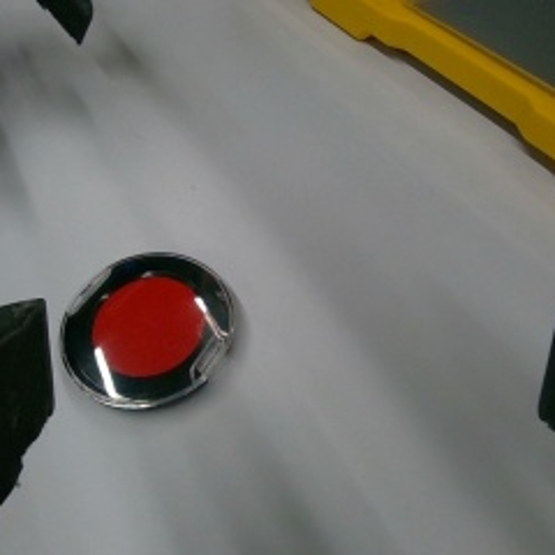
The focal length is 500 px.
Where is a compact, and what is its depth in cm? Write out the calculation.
Position in the image: (149, 324)
Opposite edges: (87, 393), (208, 272)
Span in pixels = √((208 − 87)² + (393 − 272)²) = 171 px
True span ≈ 6.0 cm
Distance = focal length × true span / span in pixels = 500 × 6.0 / 171 = 17.5 cm
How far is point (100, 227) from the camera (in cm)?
22.0
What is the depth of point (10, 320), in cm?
7.8
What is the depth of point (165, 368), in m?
0.17
